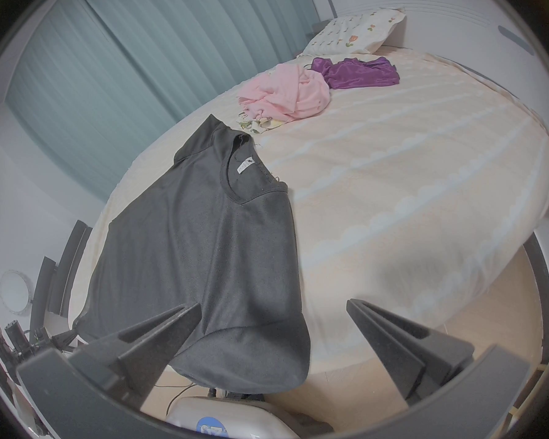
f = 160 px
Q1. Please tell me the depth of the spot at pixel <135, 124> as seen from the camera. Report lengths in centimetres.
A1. Roughly 111.8 centimeters.

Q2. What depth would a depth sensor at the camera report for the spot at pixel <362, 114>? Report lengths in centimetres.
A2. Roughly 22.6 centimeters.

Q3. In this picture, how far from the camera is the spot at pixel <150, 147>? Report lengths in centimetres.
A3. Roughly 101.1 centimeters.

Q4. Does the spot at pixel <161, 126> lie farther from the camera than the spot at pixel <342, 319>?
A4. Yes.

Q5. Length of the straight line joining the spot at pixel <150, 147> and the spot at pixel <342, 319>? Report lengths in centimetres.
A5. Roughly 153.6 centimeters.

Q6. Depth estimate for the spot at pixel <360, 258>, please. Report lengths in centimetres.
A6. Roughly 12.1 centimeters.

